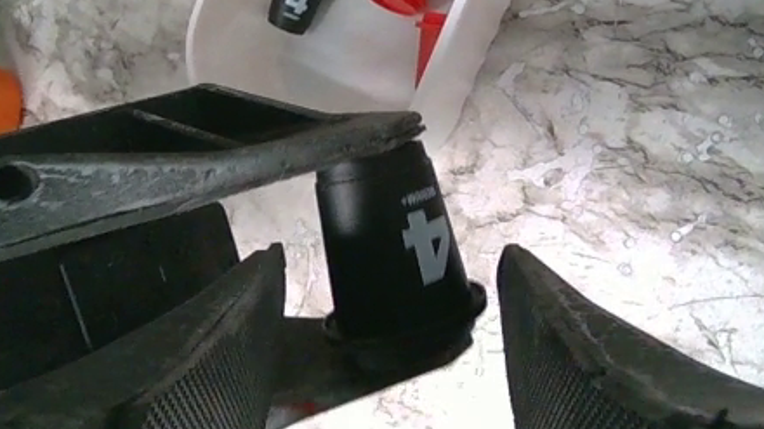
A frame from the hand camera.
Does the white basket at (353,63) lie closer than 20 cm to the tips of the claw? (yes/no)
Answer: No.
